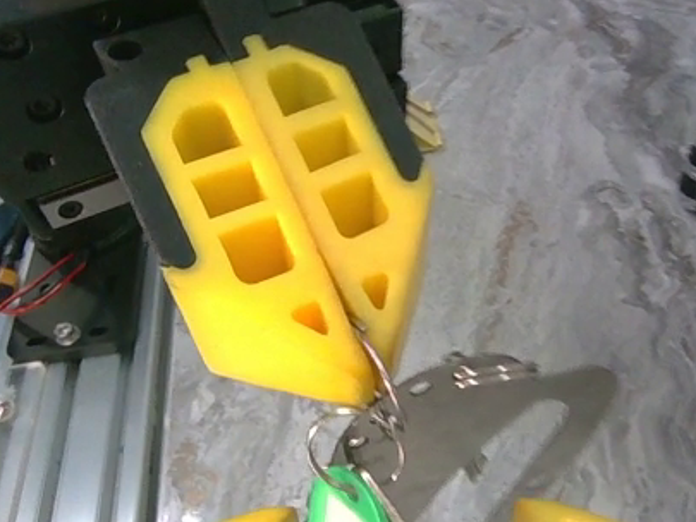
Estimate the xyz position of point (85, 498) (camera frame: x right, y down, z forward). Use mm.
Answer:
(-126, 115, 328)

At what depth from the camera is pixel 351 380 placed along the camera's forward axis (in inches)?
4.41

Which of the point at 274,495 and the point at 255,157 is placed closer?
the point at 255,157

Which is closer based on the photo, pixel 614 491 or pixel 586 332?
pixel 614 491

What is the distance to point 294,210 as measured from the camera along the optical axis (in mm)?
116

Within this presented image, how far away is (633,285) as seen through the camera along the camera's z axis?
368 millimetres

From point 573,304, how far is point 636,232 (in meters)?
0.071

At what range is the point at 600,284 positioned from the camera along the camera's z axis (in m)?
0.372

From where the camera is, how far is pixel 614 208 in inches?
16.11

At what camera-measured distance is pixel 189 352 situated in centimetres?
37.7

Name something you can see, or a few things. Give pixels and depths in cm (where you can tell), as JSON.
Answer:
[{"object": "keyring", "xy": [372, 428]}, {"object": "table", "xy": [621, 265], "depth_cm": 37.8}]

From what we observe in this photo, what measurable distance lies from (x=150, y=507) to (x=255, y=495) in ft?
0.170

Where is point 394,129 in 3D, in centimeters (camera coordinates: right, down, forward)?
(0.9, -2.4, 12.4)

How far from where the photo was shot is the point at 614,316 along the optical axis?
0.355 metres

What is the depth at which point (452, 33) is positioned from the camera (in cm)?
56.4

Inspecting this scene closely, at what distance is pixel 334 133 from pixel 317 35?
20 millimetres

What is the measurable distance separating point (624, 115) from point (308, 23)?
399 millimetres

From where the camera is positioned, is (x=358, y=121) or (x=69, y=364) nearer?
(x=358, y=121)
